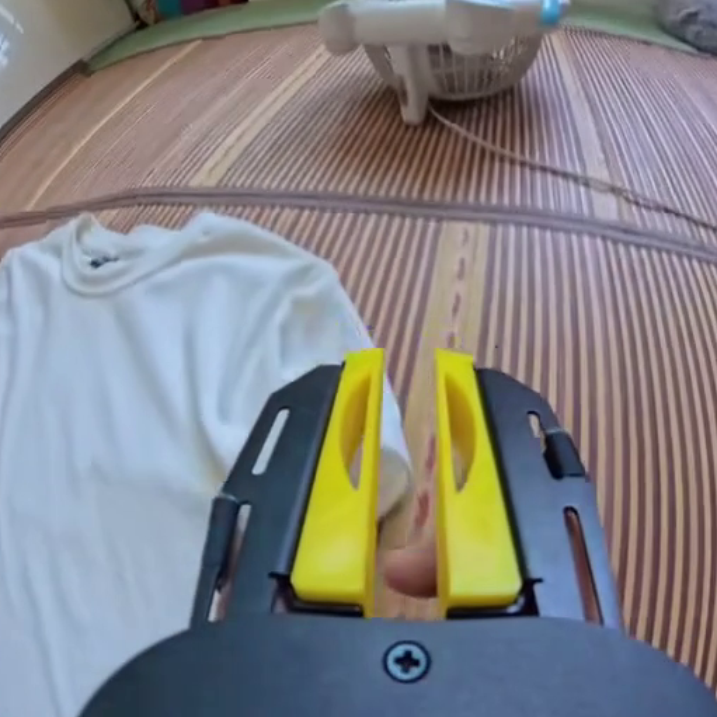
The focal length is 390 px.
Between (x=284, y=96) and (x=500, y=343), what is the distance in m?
0.593

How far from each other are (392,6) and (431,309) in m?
0.418

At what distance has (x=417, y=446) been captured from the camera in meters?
0.265

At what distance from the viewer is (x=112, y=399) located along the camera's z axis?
33.2cm

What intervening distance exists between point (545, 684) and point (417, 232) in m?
0.378

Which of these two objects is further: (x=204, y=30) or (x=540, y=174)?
(x=204, y=30)

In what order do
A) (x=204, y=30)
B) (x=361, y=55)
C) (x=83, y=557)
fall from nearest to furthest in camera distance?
(x=83, y=557) → (x=361, y=55) → (x=204, y=30)

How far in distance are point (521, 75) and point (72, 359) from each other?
0.727 m

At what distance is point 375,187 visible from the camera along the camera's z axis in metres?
0.425

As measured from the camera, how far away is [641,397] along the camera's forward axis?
24.7 cm

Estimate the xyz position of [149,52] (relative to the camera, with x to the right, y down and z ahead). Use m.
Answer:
(-0.752, -1.024, 1.006)

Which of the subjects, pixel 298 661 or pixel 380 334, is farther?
pixel 380 334

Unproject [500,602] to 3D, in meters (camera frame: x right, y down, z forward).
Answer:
(0.023, 0.041, 0.056)

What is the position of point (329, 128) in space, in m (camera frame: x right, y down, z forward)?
(-0.050, -0.332, 0.516)

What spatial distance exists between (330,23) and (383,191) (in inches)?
10.97

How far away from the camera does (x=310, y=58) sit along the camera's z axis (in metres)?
0.692

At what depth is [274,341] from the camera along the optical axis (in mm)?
329

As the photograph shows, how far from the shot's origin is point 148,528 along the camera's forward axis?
272mm

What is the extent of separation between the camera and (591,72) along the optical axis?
52.9 centimetres

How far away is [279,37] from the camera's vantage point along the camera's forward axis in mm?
813

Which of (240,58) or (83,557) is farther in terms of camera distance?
(240,58)

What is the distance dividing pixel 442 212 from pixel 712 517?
36.6 cm

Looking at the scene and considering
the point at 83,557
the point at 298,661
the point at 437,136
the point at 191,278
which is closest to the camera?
the point at 298,661
